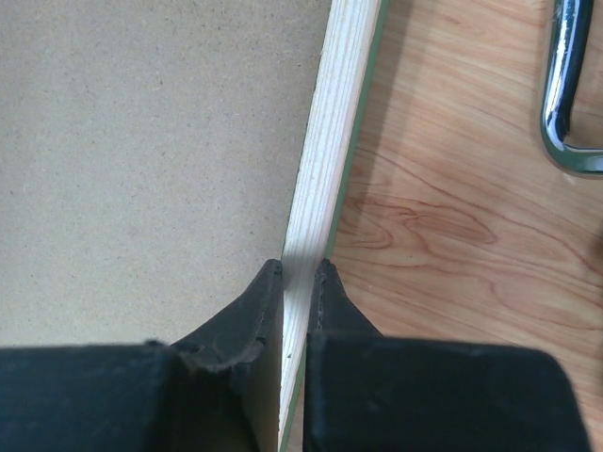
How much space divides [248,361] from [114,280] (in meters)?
0.135

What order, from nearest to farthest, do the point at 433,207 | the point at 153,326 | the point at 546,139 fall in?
the point at 546,139
the point at 433,207
the point at 153,326

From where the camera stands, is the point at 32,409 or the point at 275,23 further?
the point at 275,23

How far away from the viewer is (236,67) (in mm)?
153

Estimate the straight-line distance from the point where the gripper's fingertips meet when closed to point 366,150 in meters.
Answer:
0.053

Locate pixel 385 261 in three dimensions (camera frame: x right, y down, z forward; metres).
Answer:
(0.033, 0.014, 0.158)

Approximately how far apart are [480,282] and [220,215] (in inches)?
4.12

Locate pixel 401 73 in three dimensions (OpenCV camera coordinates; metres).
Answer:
(0.035, -0.053, 0.140)

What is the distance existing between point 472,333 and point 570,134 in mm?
80

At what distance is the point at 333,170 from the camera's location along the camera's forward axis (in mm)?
137

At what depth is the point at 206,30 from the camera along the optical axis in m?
0.153

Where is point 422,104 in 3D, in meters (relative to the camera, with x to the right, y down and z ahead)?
(0.043, -0.043, 0.141)

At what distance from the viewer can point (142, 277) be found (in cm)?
17.9

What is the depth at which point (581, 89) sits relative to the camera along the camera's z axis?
127 millimetres

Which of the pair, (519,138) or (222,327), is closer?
(222,327)

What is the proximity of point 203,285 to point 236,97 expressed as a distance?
79 millimetres

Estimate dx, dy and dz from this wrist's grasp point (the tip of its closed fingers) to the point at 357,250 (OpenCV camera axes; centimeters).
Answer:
(2.5, -0.8, 1.1)

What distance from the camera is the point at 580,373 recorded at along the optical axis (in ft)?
0.487

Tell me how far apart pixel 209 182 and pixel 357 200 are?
6.0cm

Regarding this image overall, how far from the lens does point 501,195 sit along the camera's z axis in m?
0.141

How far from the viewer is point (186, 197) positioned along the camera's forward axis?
0.167 meters

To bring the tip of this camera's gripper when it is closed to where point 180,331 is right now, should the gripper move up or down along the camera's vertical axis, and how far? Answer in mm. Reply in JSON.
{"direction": "down", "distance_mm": 31}

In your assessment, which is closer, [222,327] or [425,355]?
[425,355]

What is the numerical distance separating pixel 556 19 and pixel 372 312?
0.387 feet

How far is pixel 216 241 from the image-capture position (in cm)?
16.8

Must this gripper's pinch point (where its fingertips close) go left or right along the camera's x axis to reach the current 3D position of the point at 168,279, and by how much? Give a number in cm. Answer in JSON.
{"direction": "left", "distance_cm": 5.5}

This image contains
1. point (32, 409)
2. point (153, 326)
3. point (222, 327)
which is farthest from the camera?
point (153, 326)
